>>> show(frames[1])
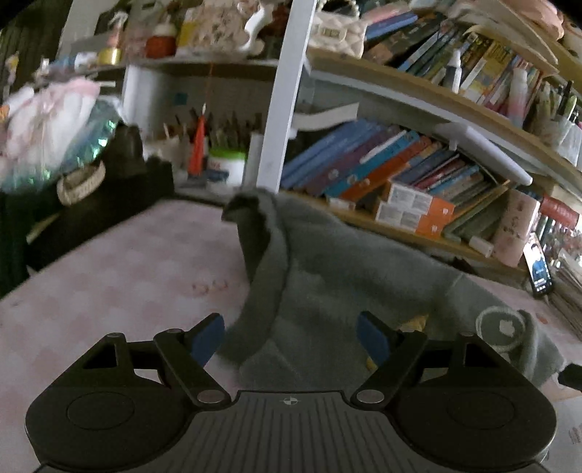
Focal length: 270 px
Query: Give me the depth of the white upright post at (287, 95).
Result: 408 millimetres
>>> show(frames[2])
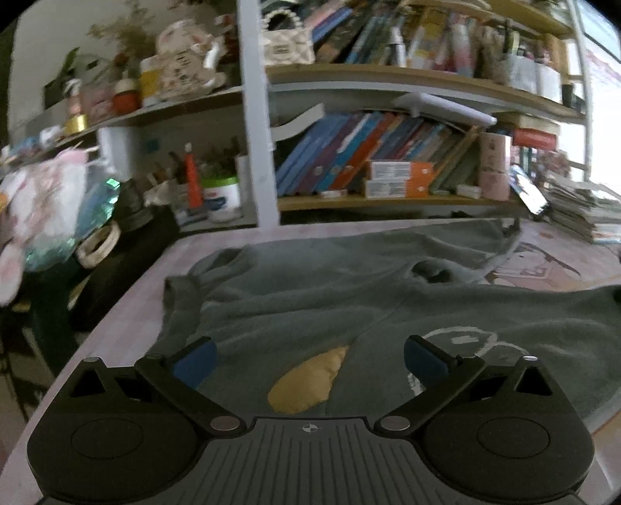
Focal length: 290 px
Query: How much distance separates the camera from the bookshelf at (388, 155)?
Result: 621 millimetres
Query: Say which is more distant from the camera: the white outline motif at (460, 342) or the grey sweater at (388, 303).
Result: The grey sweater
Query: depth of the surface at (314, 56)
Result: 512 millimetres
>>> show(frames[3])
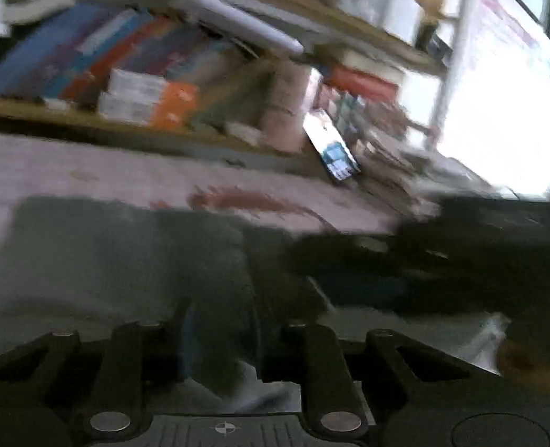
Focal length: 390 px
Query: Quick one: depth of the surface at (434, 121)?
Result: 890 millimetres
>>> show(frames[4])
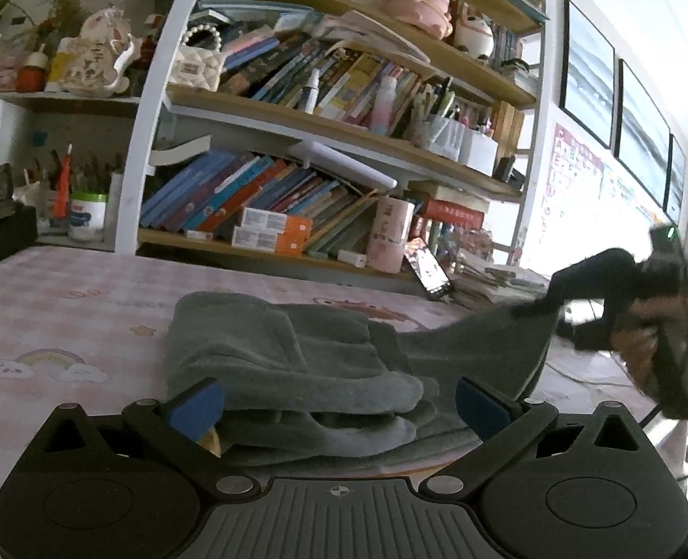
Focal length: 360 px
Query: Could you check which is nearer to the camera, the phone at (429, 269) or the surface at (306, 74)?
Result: The surface at (306, 74)
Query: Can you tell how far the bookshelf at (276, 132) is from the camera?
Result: 757 millimetres
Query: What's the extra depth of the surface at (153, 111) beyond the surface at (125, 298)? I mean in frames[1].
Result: 402 millimetres
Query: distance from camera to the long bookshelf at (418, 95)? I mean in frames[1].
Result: 447 millimetres
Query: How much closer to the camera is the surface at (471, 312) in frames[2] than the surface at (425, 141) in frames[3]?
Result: 652 millimetres
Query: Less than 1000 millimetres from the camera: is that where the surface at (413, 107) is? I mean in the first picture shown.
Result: Yes
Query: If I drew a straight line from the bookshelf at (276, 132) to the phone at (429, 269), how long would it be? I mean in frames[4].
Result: 485 millimetres
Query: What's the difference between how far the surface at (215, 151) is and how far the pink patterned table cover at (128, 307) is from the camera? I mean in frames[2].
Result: 388 millimetres
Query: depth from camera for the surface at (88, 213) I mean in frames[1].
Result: 319 millimetres
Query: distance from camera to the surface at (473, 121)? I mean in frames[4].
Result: 863 millimetres
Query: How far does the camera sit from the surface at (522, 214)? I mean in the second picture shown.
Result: 610 millimetres
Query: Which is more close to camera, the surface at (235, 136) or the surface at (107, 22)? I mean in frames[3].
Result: The surface at (107, 22)
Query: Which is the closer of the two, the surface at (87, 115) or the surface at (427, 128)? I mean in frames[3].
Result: The surface at (87, 115)
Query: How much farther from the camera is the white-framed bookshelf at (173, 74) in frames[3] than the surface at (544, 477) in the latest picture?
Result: 605 millimetres
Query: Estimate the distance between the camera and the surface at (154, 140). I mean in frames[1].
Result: 615 millimetres
